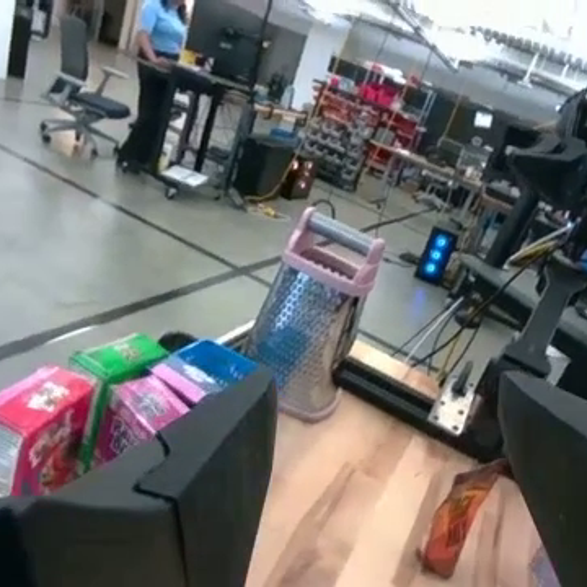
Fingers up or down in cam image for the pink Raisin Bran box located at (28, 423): down
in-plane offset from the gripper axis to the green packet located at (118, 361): left 0.20m / down 0.14m
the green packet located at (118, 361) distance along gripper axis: 0.30m
